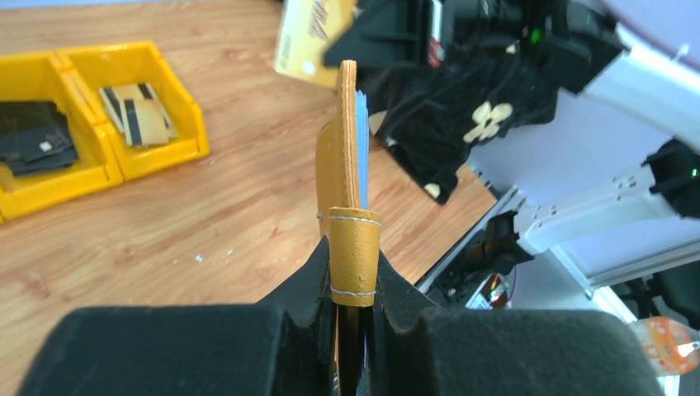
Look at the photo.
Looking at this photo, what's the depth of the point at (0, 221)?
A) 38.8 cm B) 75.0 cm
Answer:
A
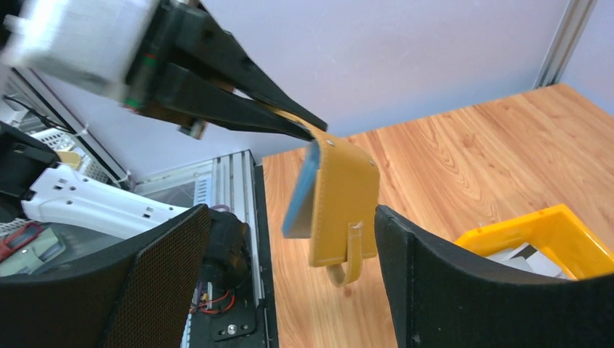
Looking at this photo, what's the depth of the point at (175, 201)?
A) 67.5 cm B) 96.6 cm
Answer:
A
